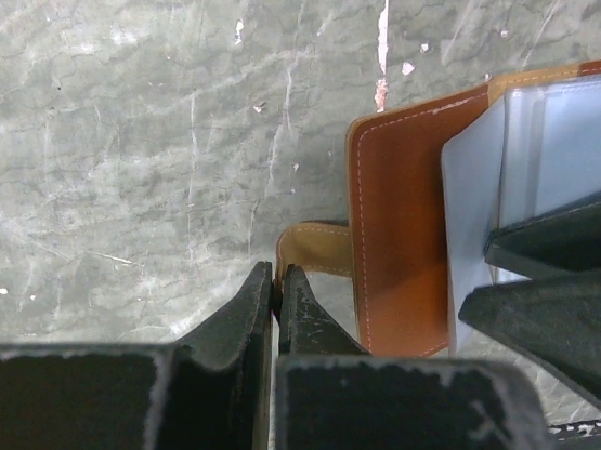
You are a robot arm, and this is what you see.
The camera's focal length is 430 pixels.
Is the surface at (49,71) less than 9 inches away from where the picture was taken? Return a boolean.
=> true
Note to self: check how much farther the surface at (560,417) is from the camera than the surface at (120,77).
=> 3.9 inches
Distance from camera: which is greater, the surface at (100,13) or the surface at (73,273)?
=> the surface at (73,273)
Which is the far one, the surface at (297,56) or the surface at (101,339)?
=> the surface at (101,339)
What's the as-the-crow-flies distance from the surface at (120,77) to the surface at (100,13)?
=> 0.8 inches
